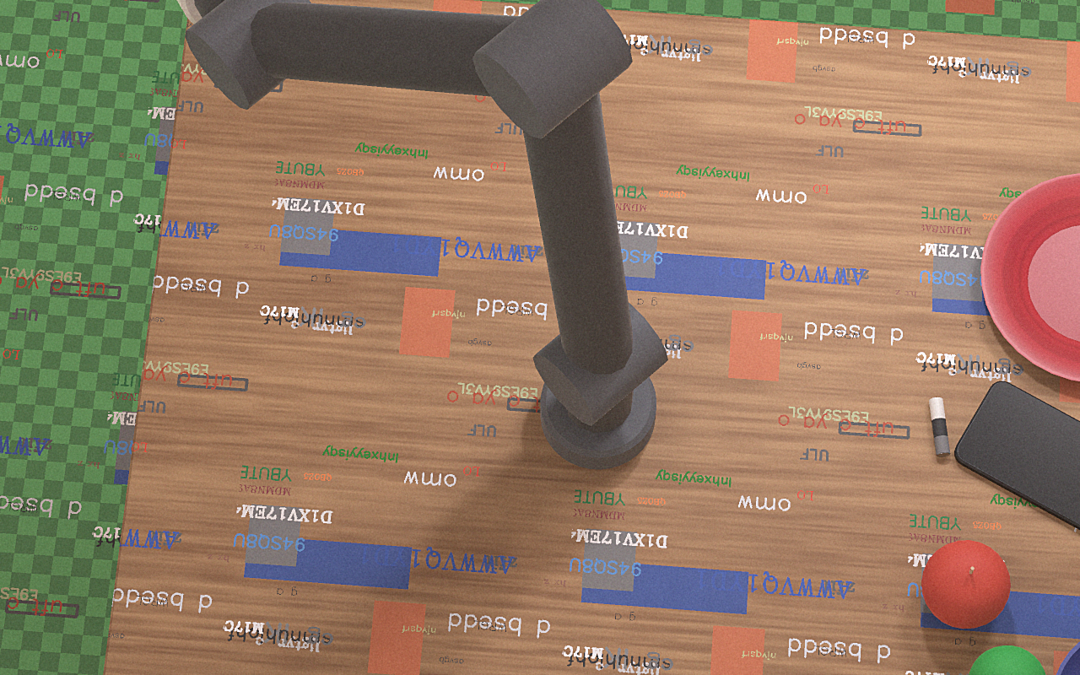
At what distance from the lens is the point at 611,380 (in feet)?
7.627

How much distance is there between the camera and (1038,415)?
2.460 m

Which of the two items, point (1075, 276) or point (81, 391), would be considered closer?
point (1075, 276)

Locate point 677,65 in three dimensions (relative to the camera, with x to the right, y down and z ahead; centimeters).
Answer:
(10.7, -21.2, 257.3)

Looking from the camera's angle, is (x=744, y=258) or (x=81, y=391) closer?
(x=744, y=258)

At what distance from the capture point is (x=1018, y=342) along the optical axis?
2473 millimetres

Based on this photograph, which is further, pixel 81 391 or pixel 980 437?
pixel 81 391

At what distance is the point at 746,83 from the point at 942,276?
217mm

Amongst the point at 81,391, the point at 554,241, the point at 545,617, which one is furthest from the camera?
the point at 81,391

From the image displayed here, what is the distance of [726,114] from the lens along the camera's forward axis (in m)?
2.558

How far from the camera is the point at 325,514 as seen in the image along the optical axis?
2.441m

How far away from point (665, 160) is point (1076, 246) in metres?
0.320

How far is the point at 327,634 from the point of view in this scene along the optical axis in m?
2.408

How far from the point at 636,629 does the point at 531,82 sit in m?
0.588

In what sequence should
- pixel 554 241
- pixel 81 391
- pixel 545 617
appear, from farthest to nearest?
pixel 81 391, pixel 545 617, pixel 554 241

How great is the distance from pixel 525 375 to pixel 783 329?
0.649 feet

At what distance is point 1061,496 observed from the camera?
2437mm

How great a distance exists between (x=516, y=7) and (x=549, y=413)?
1.160 feet

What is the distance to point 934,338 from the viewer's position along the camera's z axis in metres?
2.491

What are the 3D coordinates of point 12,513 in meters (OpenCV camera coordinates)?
(-0.509, 0.170, 3.188)

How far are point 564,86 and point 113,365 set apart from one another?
136.3 cm

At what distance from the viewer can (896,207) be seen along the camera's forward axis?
2.529 metres

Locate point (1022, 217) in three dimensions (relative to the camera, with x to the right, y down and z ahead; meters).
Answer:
(0.366, -0.091, 2.512)
